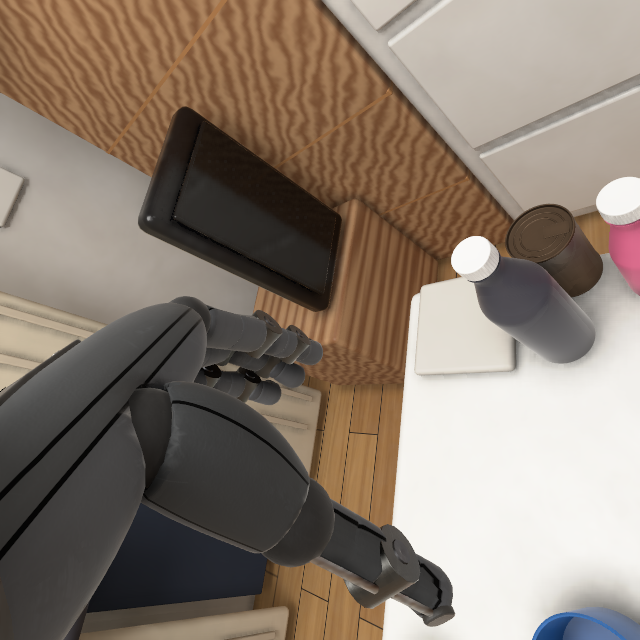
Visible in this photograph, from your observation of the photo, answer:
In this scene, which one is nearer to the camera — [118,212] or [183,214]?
[183,214]

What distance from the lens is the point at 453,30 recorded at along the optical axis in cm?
76.3

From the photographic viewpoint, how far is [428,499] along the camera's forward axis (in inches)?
20.51

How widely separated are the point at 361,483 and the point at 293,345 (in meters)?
1.439

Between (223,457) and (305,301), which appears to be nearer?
(223,457)

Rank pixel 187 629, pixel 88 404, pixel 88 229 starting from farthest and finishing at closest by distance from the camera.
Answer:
1. pixel 88 229
2. pixel 187 629
3. pixel 88 404

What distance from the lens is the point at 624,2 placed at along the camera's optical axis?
0.680 metres

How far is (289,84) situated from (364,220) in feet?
1.503

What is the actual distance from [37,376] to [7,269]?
1483 mm

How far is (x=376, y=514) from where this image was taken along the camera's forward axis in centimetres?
139.0

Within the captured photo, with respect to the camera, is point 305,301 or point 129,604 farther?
point 129,604

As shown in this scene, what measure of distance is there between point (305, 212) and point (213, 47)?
1.372 ft

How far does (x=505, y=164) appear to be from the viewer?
1.057 meters

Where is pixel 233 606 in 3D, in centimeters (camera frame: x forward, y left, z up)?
(159.6, 33.5, -110.8)

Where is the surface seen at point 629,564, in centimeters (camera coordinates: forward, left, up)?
(36.8, -27.6, -21.8)

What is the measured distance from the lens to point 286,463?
0.085 metres

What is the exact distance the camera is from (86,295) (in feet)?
4.548

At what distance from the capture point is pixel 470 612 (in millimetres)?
445

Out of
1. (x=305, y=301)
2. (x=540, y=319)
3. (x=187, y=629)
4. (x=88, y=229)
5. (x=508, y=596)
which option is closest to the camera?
(x=540, y=319)

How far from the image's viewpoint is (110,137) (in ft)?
3.860

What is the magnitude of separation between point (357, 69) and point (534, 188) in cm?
59.4

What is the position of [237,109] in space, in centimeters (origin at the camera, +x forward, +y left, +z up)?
(100.9, 20.2, 51.5)

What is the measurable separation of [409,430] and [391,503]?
0.917 m
